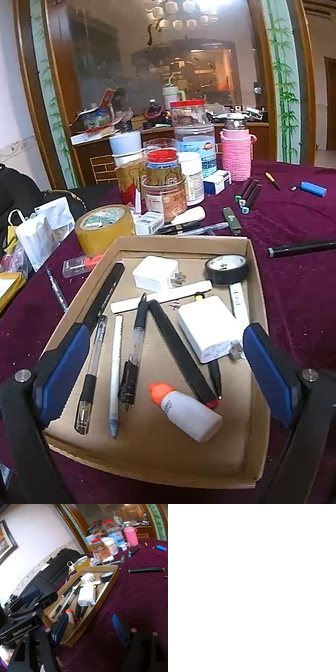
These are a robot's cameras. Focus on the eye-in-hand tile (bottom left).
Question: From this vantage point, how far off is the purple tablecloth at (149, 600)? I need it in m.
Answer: Approximately 0.148 meters.

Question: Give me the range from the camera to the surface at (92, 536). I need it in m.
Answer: The depth is 0.459 meters.

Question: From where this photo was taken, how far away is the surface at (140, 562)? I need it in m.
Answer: About 0.272 meters.

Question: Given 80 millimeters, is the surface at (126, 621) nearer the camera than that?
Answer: no

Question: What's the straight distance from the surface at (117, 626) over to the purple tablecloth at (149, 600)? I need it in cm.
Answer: 14.0 centimeters or so.

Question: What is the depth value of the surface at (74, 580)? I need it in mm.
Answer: 387 millimeters, roughly.

